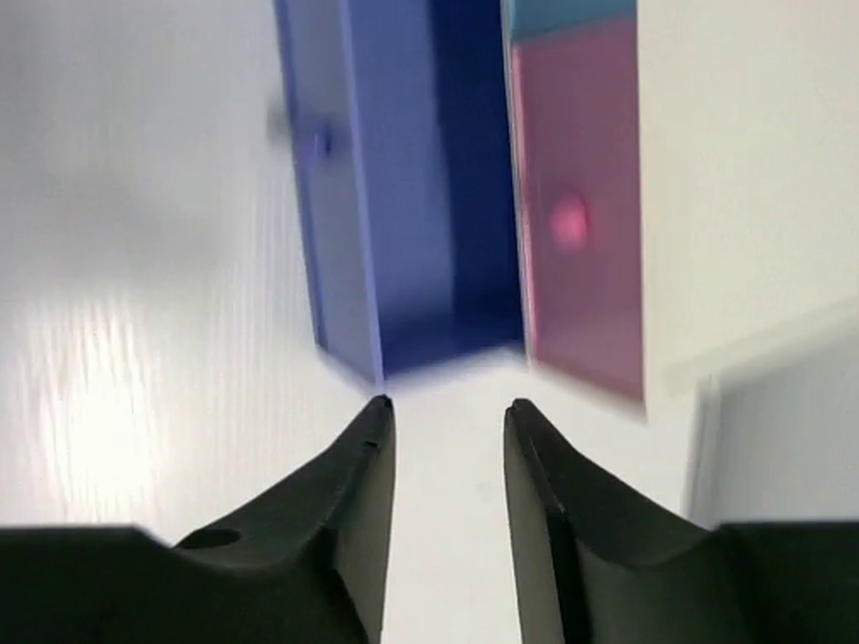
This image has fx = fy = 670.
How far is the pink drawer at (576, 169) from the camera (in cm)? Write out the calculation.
Real span ≈ 15.2 cm
Opposite edges: (573, 28), (581, 378)
Apparent span = √((581 - 573)² + (378 - 28)²) = 350 px
Depth = focal length · real span / apparent span = 670 · 15.2 / 350 = 29.1 cm
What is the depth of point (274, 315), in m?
0.345
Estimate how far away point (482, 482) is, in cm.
44.4
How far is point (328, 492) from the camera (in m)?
0.093
